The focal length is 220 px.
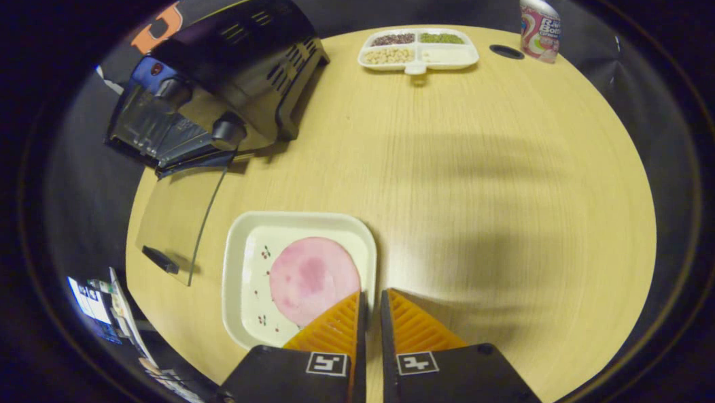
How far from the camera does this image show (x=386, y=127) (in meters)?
0.19

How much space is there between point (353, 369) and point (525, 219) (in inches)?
6.06

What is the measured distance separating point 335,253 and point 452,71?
256mm

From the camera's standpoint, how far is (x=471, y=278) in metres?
0.12

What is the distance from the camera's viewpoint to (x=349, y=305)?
12.0cm

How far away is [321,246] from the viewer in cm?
16.1

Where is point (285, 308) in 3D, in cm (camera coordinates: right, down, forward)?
(-6.0, 9.8, 15.1)

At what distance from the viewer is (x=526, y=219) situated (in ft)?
0.41

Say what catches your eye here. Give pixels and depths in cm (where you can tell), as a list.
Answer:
- oven (225, 75): 11.8 cm
- bottle (539, 24)
- white square plate (236, 266): 18.3 cm

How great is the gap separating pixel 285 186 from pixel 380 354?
19.0 centimetres

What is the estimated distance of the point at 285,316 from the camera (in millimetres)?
148

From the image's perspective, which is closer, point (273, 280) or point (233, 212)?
point (273, 280)

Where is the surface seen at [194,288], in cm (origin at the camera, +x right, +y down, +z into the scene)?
(-23.1, 13.3, 21.4)

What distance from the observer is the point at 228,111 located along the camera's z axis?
0.481 feet

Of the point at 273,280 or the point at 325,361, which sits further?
the point at 273,280

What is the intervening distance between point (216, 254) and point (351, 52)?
38.6 cm

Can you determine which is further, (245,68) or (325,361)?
(245,68)

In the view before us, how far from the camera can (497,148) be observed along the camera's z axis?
149 millimetres
